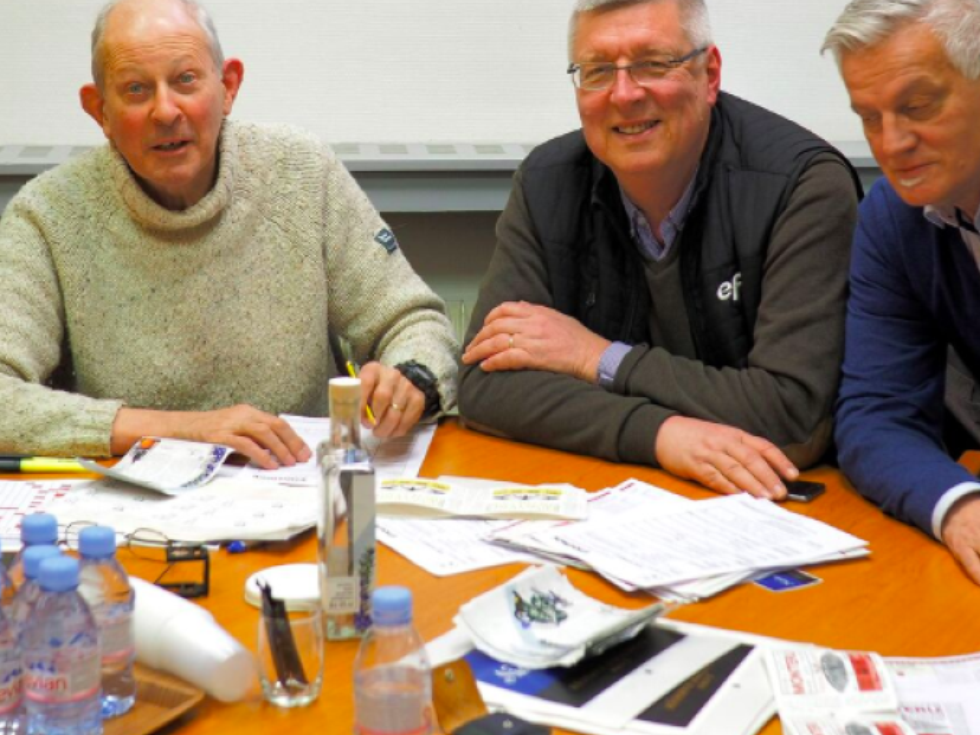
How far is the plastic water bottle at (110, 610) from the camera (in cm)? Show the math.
Edges: (95, 524), (128, 711)
Actual size ≈ 17.2 cm
Size in pixels = sqrt((128 - 95)^2 + (711 - 524)^2) = 190 px
Focal length ≈ 1590 px
Distance from the camera = focal length * actual size / size in pixels = 1590 * 17.2 / 190 = 143.9 cm
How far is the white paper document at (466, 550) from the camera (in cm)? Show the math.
Edges: (391, 550), (532, 555)
Actual size ≈ 16.9 cm
Size in pixels = sqrt((532 - 391)^2 + (555 - 550)^2) = 141 px
Distance from the camera = focal length * actual size / size in pixels = 1590 * 16.9 / 141 = 190.6 cm
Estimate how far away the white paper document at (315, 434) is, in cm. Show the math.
Edges: (229, 466), (411, 477)
Actual size ≈ 26.7 cm
Size in pixels = sqrt((411 - 229)^2 + (477 - 466)^2) = 182 px
Distance from the camera = focal length * actual size / size in pixels = 1590 * 26.7 / 182 = 233.3 cm
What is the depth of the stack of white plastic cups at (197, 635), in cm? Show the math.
Edges: (132, 617), (258, 678)
Actual size ≈ 13.1 cm
Size in pixels = sqrt((258 - 132)^2 + (678 - 617)^2) = 140 px
Distance from the camera = focal length * actual size / size in pixels = 1590 * 13.1 / 140 = 148.8 cm
